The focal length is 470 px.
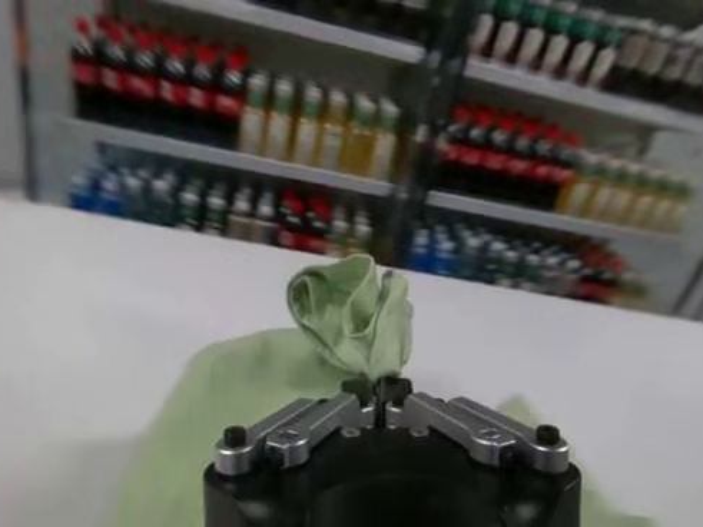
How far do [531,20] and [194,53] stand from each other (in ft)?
2.891

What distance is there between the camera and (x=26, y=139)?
1123 millimetres

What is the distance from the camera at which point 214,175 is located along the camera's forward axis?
149.8 cm

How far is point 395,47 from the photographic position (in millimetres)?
1203

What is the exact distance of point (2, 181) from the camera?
1.835 metres

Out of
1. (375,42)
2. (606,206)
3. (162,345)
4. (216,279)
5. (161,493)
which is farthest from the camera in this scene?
(606,206)

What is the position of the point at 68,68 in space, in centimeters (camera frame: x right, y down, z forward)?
(-70.4, -48.4, 116.3)

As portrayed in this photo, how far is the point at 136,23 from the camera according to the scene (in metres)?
1.376

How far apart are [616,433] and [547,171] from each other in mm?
1078

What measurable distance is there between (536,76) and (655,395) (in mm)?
1000

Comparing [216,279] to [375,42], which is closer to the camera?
[216,279]

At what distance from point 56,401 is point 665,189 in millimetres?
1655

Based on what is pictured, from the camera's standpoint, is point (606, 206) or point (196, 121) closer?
point (196, 121)

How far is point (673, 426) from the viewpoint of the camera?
490 millimetres

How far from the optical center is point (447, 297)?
2.052ft

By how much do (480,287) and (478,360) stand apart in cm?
18.1

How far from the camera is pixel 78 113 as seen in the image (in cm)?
120.3

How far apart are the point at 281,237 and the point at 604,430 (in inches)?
41.55

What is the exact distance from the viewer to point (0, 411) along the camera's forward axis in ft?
1.042

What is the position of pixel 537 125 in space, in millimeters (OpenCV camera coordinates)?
(553, -410, 1410)

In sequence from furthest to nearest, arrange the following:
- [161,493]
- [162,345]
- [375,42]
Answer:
[375,42], [162,345], [161,493]

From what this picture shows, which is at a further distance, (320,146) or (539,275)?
(539,275)

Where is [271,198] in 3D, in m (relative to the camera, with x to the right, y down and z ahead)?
(-0.245, -0.198, 1.442)
